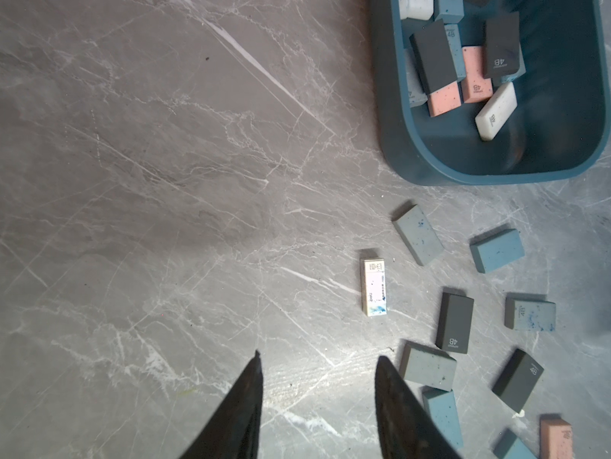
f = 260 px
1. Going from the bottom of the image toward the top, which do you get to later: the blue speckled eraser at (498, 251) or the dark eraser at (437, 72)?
The dark eraser.
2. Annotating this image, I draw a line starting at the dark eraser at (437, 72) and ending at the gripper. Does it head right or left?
Left.
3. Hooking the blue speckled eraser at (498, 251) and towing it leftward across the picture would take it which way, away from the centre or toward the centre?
Toward the centre.
